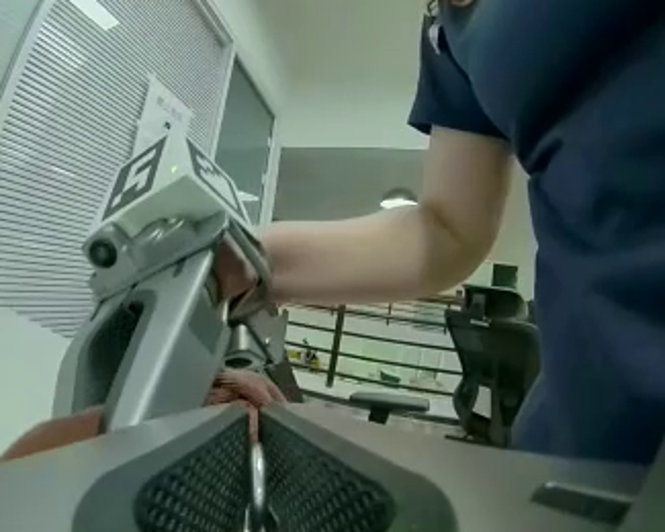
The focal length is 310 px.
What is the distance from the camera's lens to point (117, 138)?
0.893 m

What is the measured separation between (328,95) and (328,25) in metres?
0.861

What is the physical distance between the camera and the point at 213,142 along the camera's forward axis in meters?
1.510

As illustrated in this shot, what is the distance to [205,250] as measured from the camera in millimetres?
141

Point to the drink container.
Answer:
(248,526)

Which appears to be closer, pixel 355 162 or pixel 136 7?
pixel 136 7

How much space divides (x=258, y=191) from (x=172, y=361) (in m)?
2.299

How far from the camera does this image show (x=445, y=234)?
10.85 inches

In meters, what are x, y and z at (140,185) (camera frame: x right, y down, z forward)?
(-0.109, -0.047, 0.150)

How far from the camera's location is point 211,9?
1.259 metres

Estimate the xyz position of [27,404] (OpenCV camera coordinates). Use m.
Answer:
(-0.353, 0.178, 0.237)

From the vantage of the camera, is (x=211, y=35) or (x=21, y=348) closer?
(x=21, y=348)

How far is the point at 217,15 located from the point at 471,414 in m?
2.343

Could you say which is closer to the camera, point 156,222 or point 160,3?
point 156,222

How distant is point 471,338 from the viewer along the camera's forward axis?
4.090ft

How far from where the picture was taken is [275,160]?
244.2cm

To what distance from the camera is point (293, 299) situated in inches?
9.87

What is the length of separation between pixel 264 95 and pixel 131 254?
92.56 inches
